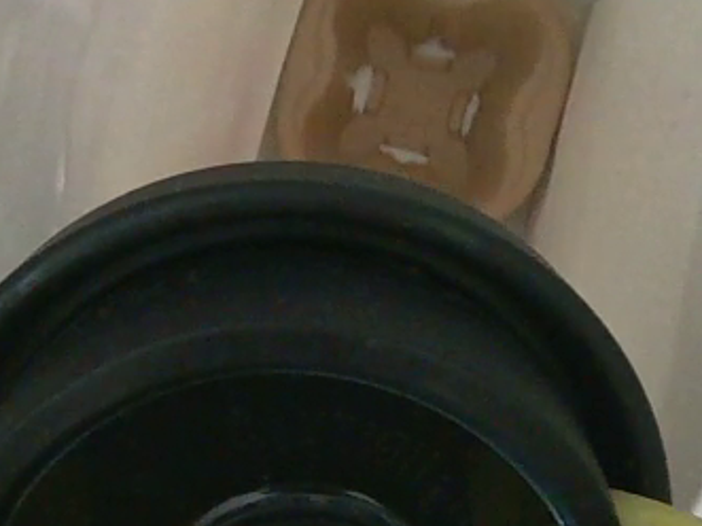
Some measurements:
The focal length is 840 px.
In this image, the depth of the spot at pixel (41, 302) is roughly 8.3cm.
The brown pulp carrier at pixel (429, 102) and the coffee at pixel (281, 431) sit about 30.5cm from each other.
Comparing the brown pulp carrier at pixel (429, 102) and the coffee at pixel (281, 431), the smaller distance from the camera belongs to the coffee.
